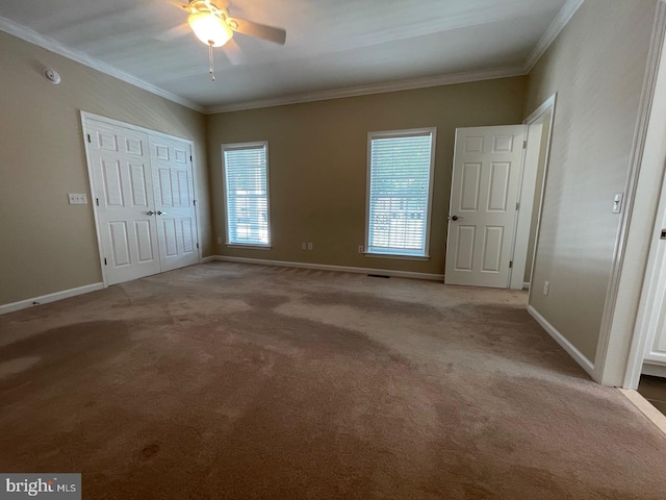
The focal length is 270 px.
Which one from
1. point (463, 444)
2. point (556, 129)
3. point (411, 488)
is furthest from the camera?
point (556, 129)

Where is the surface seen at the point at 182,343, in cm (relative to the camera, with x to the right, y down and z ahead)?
(-122, 76, 217)

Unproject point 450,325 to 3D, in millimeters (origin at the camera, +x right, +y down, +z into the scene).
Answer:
(1111, 716, 2535)

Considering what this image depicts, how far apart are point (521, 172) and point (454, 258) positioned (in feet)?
4.45

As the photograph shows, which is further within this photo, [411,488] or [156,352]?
[156,352]

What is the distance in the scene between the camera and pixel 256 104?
4.59 m

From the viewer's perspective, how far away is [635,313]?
5.23ft

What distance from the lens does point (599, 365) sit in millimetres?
1712

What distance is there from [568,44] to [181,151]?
5.18 metres

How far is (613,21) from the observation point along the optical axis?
177cm

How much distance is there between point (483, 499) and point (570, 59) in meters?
3.23

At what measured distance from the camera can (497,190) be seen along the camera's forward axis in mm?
3477

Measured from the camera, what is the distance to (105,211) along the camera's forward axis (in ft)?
11.7

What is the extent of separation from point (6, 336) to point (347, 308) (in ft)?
9.86

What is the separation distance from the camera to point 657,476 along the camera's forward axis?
1.12m

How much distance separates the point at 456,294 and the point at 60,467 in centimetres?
358

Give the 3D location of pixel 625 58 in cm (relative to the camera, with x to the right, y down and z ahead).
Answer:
(180, -117, 164)

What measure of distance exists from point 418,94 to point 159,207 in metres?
4.30

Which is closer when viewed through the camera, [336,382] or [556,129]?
[336,382]

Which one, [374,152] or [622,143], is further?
[374,152]

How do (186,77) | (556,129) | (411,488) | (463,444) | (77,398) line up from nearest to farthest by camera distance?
(411,488), (463,444), (77,398), (556,129), (186,77)

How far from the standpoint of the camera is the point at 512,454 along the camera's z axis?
1.21 meters

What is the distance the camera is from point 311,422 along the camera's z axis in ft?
4.55
